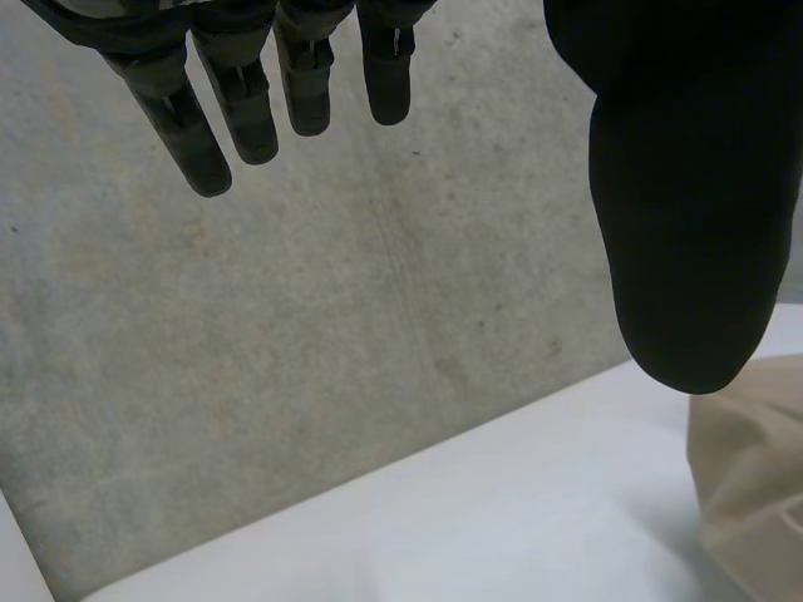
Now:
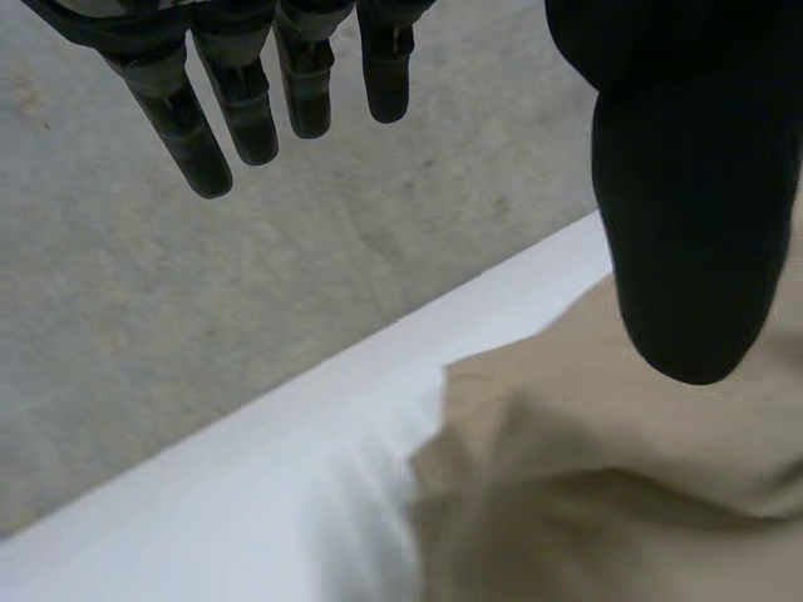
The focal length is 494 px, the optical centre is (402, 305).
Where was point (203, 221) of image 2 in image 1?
[311, 338]
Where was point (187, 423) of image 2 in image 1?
[269, 504]
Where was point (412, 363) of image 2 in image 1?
[473, 494]
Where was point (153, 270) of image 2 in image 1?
[265, 374]
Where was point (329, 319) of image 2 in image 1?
[398, 428]
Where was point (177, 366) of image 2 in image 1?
[269, 455]
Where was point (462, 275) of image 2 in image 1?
[514, 402]
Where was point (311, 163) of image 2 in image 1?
[404, 299]
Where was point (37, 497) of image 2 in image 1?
[140, 551]
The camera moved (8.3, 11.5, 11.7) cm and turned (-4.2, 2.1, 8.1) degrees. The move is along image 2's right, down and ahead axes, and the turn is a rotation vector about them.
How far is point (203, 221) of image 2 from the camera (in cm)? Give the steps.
Match in image 1: (311, 338)
Lens distortion: small
Without the rotation = (311, 338) rotated by (4.2, -2.1, -8.1) degrees = (296, 316)
Parallax in y = 316 - 221 = 95 px
Pixels from centre = 316 - 305 = 11 px
Depth = (focal length * move down - pixels from centre * move ahead) / parallax = (494 * 11.5 - 11 * 11.7) / 95 = (5681 - 128.7) / 95 = 5552.3 / 95 = 58.4 cm
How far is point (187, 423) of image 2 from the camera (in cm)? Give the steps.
Match in image 1: (269, 504)
Lens distortion: small
Without the rotation = (269, 504) rotated by (4.2, -2.1, -8.1) degrees = (280, 482)
Parallax in x = 280 - 187 = 93 px
Pixels from centre = 280 - 402 = -122 px
Depth = (focal length * move right - pixels from centre * move ahead) / parallax = (494 * 8.3 - (-122) * 11.7) / 93 = (4100.2 - (-1427.4)) / 93 = 5527.6 / 93 = 59.4 cm
